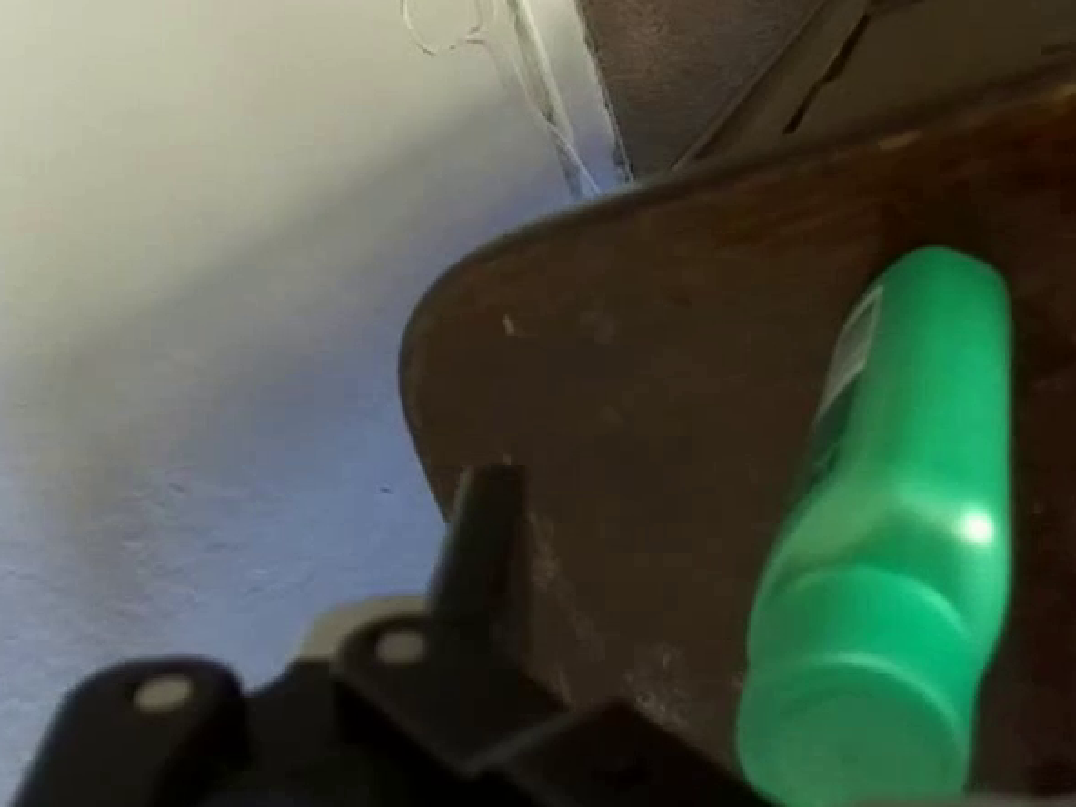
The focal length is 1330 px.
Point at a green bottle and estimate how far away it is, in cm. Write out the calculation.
Location: (880, 595)
Opposite edges: (789, 512), (1009, 563)
Size in pixels = √((1009 − 789)² + (563 − 512)²) = 226 px
Actual size ≈ 2.4 cm
Distance = focal length × actual size / size in pixels = 1330 × 2.4 / 226 = 14.1 cm
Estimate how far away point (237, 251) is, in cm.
60.3
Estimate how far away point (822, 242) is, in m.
0.208
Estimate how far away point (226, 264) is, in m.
0.593
